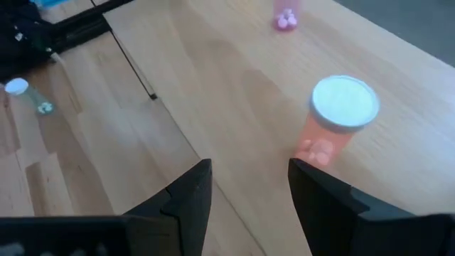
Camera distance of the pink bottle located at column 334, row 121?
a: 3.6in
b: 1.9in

a

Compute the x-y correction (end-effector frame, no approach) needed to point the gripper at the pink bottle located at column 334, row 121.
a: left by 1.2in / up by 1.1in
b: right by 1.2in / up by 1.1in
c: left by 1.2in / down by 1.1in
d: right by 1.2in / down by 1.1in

b

